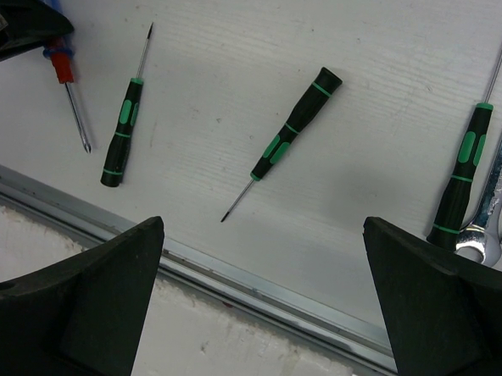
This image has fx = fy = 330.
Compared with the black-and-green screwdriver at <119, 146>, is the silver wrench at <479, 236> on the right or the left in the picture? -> right
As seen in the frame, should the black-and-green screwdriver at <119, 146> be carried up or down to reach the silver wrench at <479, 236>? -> down
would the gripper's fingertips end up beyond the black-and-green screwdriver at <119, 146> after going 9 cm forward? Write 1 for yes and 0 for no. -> 0
